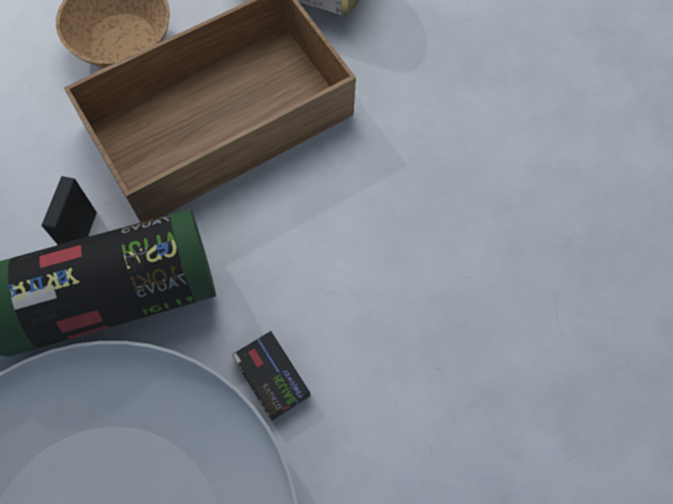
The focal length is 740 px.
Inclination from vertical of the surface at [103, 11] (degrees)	37
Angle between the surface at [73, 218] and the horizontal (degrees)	90
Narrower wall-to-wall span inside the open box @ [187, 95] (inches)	4.1
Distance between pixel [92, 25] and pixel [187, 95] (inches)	4.4
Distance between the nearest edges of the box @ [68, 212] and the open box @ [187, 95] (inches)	1.0
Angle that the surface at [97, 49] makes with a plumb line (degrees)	89
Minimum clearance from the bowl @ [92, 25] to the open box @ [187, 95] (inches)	0.4
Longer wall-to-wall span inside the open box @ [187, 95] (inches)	7.7
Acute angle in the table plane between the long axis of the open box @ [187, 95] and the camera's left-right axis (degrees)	32
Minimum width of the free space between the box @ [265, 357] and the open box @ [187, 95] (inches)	5.2
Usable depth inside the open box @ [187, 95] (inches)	2.0
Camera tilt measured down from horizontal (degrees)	67
